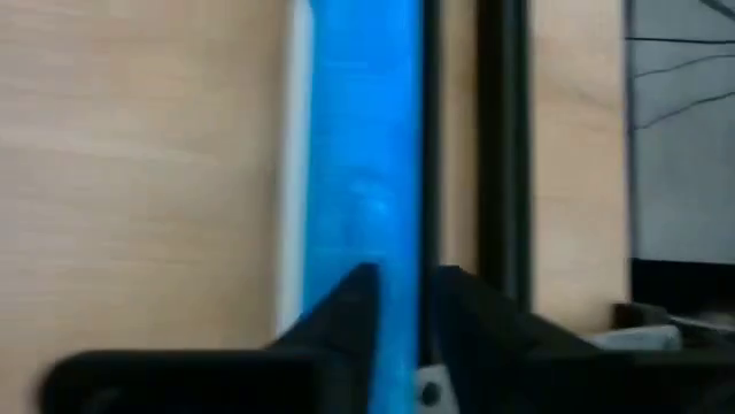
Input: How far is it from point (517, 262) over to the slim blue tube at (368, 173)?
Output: 3.9 in
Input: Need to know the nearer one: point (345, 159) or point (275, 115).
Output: point (345, 159)
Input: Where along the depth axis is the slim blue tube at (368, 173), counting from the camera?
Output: 5.0 in
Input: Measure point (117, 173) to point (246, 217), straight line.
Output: 1.8 in
